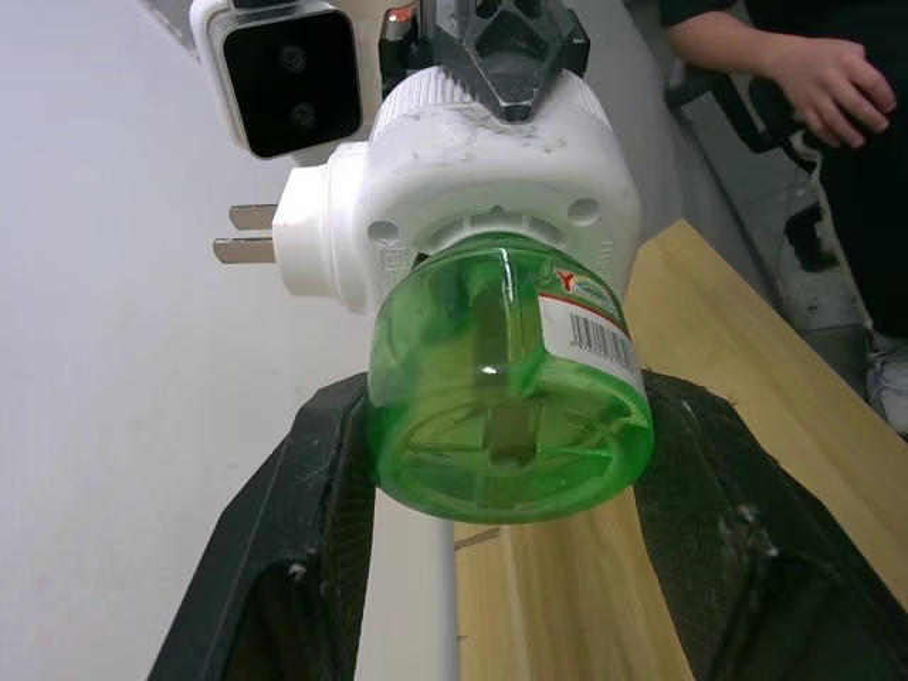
Relative to the camera, the green liquid bottle sits at a depth of 3 inches.
